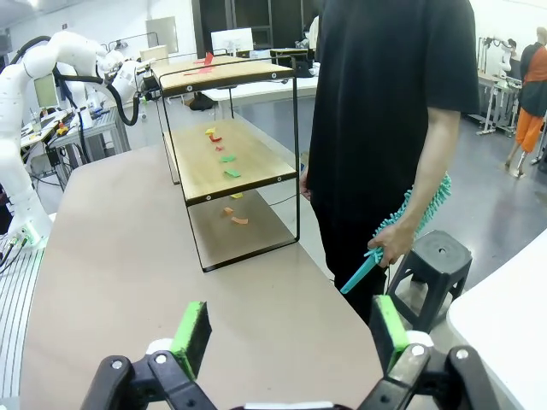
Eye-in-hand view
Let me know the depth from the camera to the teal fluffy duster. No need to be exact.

Around 27 inches.

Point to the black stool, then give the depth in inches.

(436, 256), 46 inches

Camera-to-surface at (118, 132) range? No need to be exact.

The depth is 86 inches.

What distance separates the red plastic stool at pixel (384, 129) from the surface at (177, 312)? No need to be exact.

This image doesn't seem to have a red plastic stool in it.

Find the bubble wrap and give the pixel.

I don't see any bubble wrap in this image.

